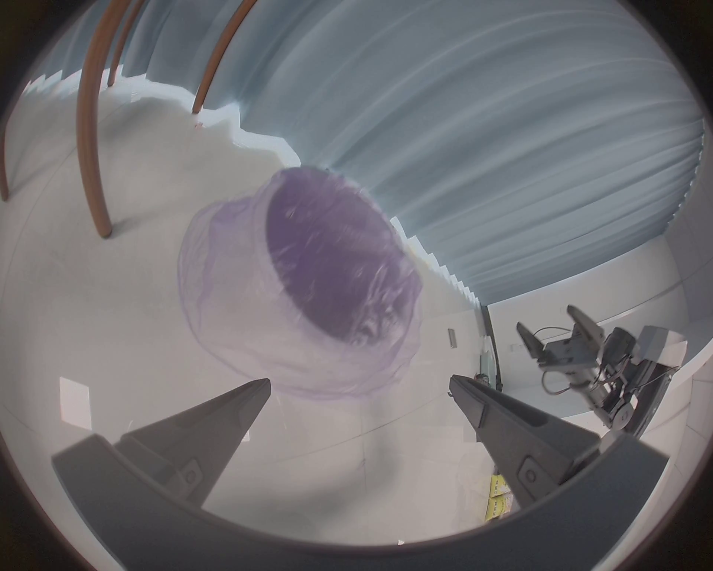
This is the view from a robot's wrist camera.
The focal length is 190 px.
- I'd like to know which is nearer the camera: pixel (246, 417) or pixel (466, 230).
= pixel (246, 417)
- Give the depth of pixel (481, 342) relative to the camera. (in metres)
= 1.780
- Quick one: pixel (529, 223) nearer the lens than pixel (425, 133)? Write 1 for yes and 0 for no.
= 0
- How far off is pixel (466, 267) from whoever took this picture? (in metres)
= 1.202
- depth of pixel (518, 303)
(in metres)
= 1.890
